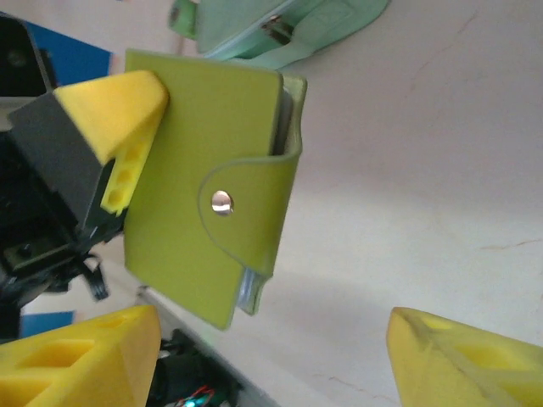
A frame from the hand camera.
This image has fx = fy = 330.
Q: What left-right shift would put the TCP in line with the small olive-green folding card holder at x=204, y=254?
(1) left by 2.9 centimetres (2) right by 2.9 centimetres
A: 1
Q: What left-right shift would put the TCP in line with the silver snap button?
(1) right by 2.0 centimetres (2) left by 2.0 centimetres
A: 2
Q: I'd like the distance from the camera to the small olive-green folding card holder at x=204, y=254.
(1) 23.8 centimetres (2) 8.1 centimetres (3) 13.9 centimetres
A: 3
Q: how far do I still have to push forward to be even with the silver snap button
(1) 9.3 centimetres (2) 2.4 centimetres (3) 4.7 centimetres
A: 3
